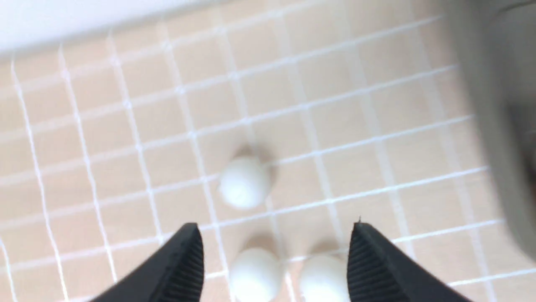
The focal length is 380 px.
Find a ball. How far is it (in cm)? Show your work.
Location: (256, 272)
Endpoints: (229, 274), (282, 274)
Apparent size = 282 - 229 = 53 px
Real size ≈ 3.8 cm
Depth = focal length × real size / apparent size = 380 × 3.8 / 53 = 27.2 cm
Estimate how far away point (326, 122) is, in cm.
29.2
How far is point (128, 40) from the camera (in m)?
0.317
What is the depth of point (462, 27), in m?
0.280
